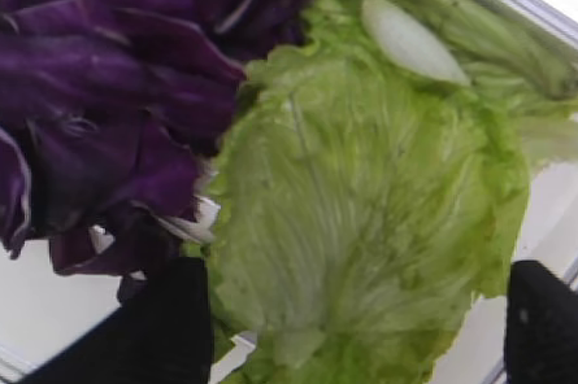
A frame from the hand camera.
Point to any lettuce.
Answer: [363, 232]
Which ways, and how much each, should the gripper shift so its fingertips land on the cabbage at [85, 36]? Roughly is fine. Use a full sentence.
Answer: Measured from the fingertips in the gripper frame, the cabbage at [85, 36] lies 0.06 m left, 0.04 m up and 0.05 m forward.
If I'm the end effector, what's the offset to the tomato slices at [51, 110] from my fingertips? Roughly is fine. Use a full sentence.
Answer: I can't see the tomato slices here.
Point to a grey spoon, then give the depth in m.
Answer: There isn't a grey spoon in this view.
